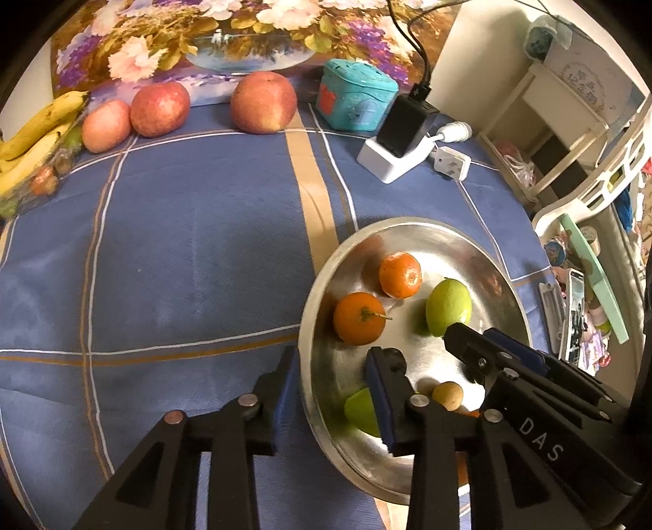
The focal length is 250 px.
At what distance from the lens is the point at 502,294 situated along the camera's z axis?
216mm

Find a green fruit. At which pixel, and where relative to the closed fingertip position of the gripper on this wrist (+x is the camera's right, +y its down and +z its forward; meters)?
[361,410], offset (0.020, 0.042, 0.011)

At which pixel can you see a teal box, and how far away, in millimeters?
[354, 100], 233 millimeters

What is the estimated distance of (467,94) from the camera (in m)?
0.36

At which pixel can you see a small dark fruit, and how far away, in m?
[396, 359], 0.163 m

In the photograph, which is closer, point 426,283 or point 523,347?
point 523,347

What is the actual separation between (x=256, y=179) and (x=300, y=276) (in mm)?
105

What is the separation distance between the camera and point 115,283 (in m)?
0.14

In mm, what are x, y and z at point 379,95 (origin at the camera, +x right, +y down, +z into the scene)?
(59, -229, 232)

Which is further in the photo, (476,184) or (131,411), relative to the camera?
(476,184)

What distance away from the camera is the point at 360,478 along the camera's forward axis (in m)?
0.12

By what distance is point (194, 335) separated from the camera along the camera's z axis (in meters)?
0.15

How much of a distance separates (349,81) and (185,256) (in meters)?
0.25

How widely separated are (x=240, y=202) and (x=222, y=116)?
15.8 centimetres

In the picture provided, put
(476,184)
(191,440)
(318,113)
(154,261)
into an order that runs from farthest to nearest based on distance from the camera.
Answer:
(476,184) > (318,113) > (154,261) > (191,440)

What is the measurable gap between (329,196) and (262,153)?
8.8 cm

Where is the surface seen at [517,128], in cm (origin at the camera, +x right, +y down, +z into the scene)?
(51.5, -43.4, 43.5)

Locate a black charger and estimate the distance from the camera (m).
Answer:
(401, 138), 0.217 m

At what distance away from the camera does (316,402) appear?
13.0cm

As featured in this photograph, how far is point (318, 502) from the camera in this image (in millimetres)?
128

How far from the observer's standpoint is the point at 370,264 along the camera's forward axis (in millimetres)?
199
